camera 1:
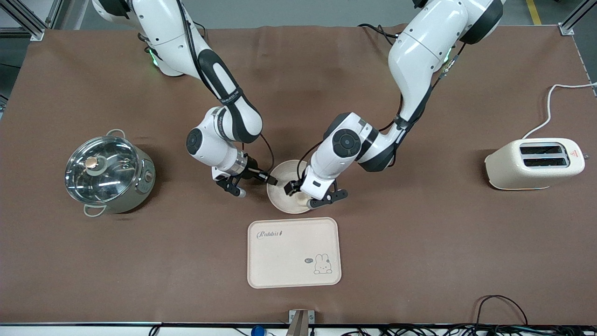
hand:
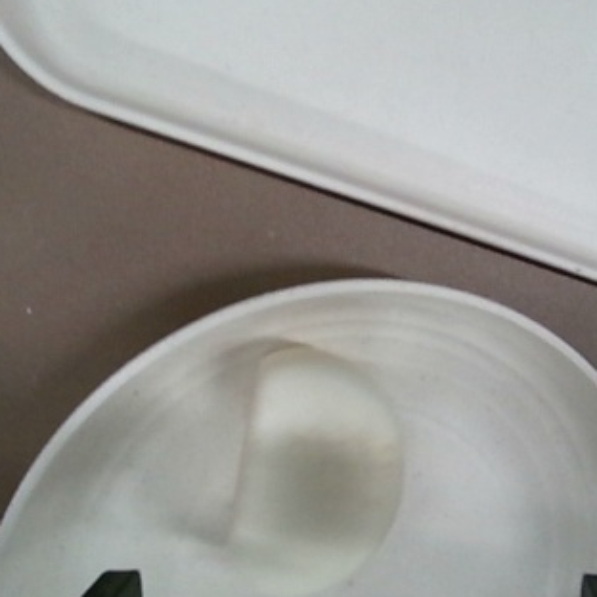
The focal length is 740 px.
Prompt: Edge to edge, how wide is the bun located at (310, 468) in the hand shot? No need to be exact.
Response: roughly 5 centimetres

